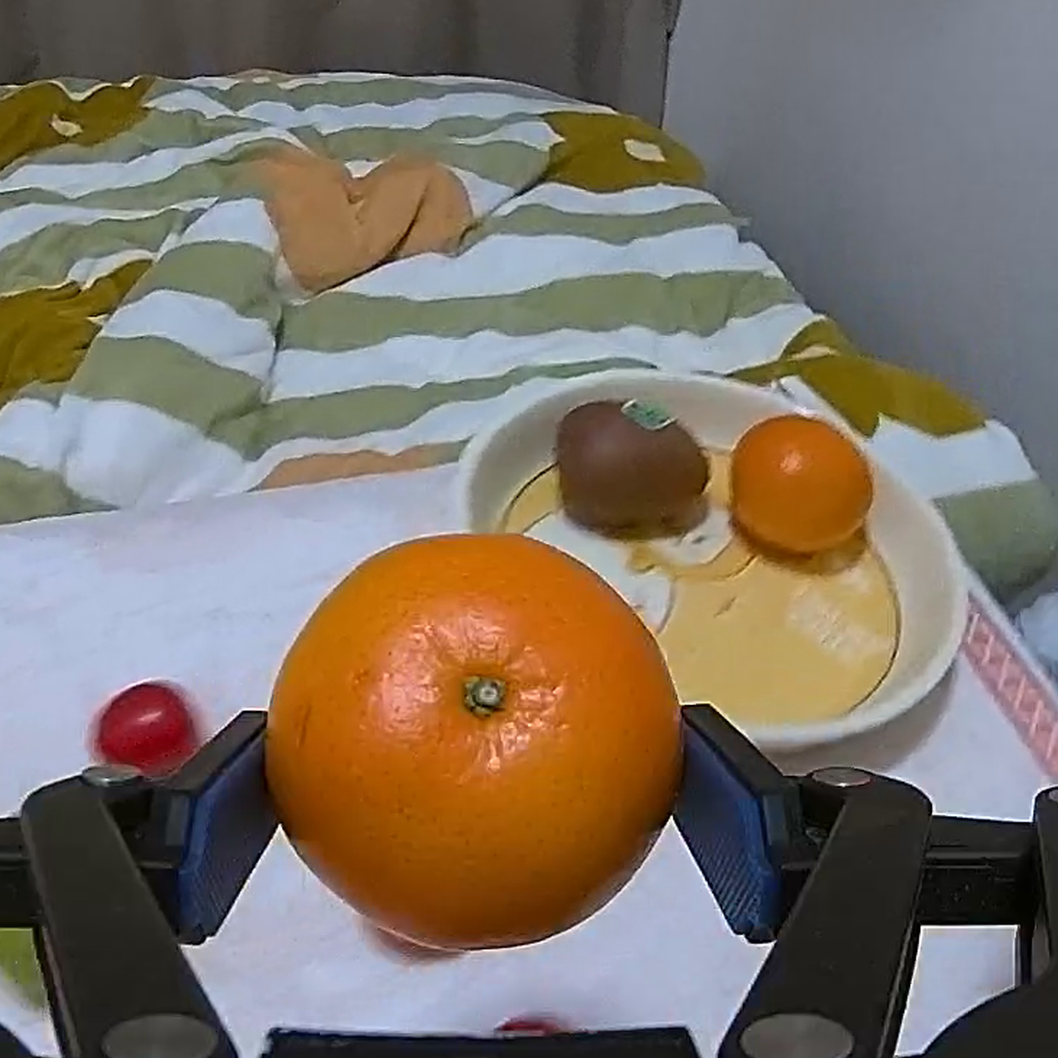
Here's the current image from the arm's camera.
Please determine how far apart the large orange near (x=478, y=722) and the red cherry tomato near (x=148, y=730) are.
22.3 centimetres
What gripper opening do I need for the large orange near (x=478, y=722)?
5.1 centimetres
